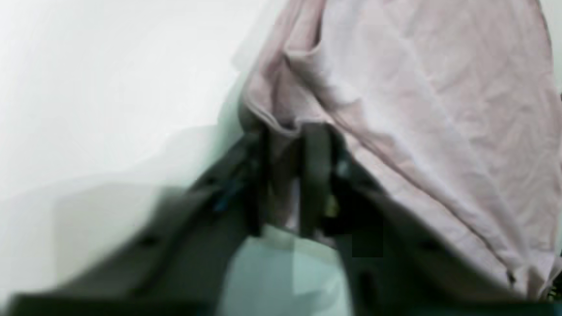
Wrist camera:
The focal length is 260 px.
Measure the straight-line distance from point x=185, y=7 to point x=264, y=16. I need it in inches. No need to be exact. About 1 inch.
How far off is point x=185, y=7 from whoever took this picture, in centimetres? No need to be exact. 9 centimetres.
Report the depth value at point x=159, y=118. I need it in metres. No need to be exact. The camera is 0.09 metres from point x=159, y=118.
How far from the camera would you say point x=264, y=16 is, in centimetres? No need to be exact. The camera is 10 centimetres from point x=264, y=16.
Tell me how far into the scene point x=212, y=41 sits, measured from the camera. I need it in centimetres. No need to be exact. Close to 9 centimetres.
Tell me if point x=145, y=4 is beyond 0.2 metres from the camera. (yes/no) no
